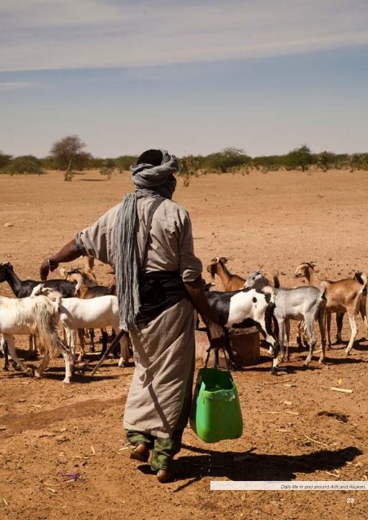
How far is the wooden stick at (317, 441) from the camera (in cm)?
660.5
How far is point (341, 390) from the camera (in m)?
8.195
